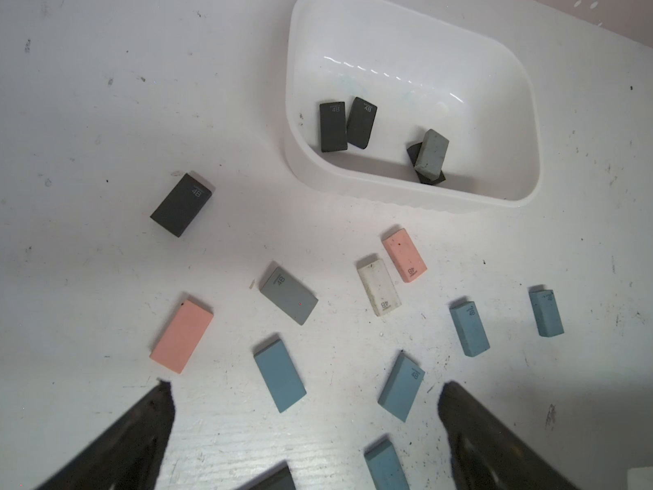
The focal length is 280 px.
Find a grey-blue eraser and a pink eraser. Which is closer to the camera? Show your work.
Grey-blue eraser: pixel (398, 395), depth ≈ 23.7 cm
Pink eraser: pixel (400, 249), depth ≈ 26.4 cm
Comparison: 23.7 < 26.4
Answer: grey-blue eraser
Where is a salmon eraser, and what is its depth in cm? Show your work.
Position in the image: (175, 348)
Endpoints: (167, 327), (197, 345)
Apparent span = √((197 - 167)² + (345 - 327)²) = 35 px
Physical span ≈ 2.5 cm
Depth = focal length × physical span / apparent span = 280 × 2.5 / 35 = 20.0 cm
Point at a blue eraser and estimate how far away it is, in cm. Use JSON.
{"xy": [469, 325], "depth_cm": 26.9}
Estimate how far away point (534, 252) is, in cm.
32.0
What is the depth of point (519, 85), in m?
0.28
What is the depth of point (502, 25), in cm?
38.2
